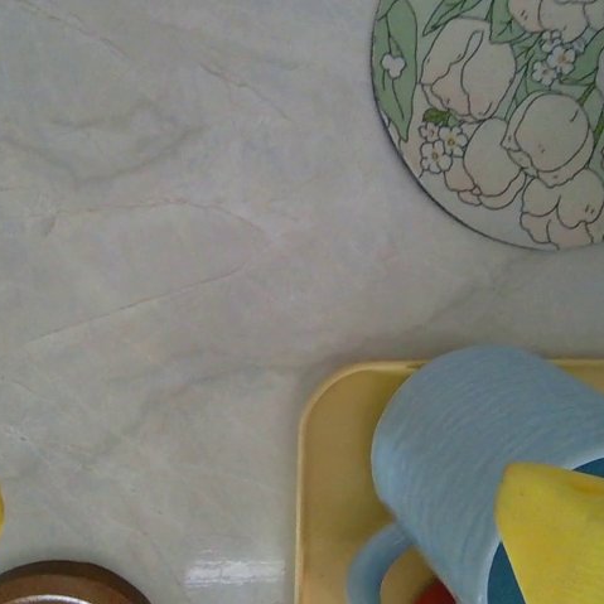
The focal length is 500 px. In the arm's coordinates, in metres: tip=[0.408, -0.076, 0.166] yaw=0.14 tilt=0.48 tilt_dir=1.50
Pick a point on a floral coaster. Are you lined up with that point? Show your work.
Floral coaster: at (516, 104)
Going straight down, the gripper lands at: (212, 382)
Gap right in the picture ≈ 0.150 m
Gap up in the picture ≈ 0.135 m
Picture right, in the arm's axes = (cos(yaw), sin(yaw)) = (cos(0.14), sin(0.14)) = (0.990, 0.140)
Picture up, in the arm's axes = (-sin(yaw), cos(yaw)) = (-0.140, 0.990)
Move = gap right * picture right + gap up * picture up = 0.150 * (0.990, 0.140) + 0.135 * (-0.140, 0.990) = (0.130, 0.155) m
New position = tip + move = (0.408, -0.076) + (0.130, 0.155) = (0.538, 0.079) m
Distance to move = sqrt(0.130^2 + 0.155^2) = 0.202 m
Lined up (within 0.02 m)? 0.202 >= 0.02, so no
